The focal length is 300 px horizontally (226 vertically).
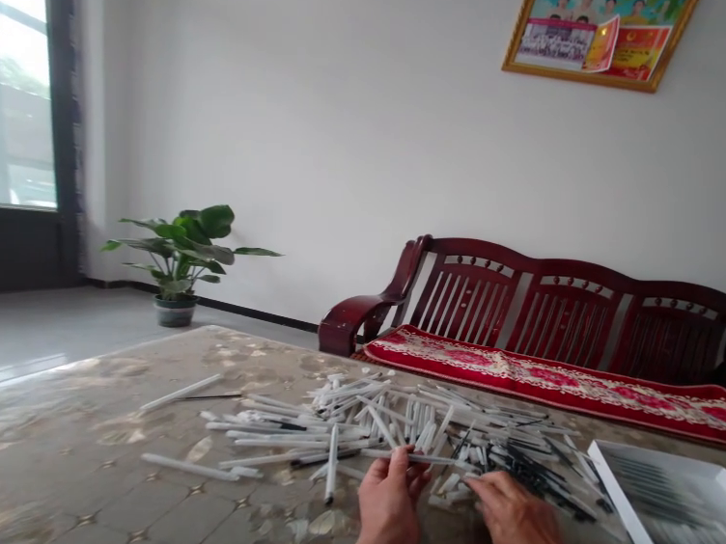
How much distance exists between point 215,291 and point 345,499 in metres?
1.830

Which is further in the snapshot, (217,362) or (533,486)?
(217,362)

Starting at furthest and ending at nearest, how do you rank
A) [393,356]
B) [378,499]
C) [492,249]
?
[492,249] > [393,356] > [378,499]

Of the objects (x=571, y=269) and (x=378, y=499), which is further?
(x=571, y=269)

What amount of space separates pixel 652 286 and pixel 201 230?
2.263m

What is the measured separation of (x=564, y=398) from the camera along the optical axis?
78.5 centimetres

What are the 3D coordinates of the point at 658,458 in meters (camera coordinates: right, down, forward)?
(0.532, 0.462, 0.387)

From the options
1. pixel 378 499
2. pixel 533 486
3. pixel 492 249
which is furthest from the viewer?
pixel 492 249

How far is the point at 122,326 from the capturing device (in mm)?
2097

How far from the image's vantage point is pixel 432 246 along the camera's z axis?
1497 millimetres

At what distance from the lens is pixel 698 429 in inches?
25.16

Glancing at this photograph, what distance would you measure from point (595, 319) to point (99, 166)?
2.898m

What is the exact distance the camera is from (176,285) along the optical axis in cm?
172.3

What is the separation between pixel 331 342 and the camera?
105.8cm

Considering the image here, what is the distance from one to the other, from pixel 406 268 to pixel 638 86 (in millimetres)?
1409

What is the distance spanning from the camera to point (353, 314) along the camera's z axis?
108.5 centimetres

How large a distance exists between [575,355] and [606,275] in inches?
21.26

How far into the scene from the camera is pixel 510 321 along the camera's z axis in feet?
4.266

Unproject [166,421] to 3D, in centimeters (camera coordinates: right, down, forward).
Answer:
(-27.5, 29.5, 52.7)

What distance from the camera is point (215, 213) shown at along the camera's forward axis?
1.831 meters

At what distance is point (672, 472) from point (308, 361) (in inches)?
30.57

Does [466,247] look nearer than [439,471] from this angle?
No

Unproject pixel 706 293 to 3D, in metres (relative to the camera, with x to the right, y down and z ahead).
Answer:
(1.600, 0.112, 1.033)
